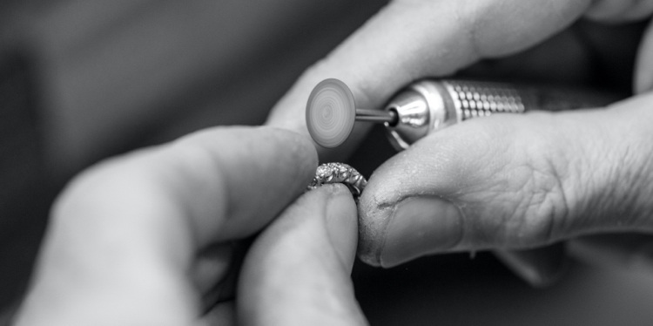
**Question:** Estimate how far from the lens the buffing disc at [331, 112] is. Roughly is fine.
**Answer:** ~18 cm

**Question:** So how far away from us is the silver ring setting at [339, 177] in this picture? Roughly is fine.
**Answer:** ~18 cm

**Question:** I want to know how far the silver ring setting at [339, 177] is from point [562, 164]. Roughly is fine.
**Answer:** ~5 cm

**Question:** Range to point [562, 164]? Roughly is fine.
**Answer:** ~20 cm

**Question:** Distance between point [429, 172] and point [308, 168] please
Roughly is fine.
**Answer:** ~3 cm

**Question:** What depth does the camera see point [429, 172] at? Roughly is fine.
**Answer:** ~19 cm

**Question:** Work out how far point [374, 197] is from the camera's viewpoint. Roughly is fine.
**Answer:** ~18 cm

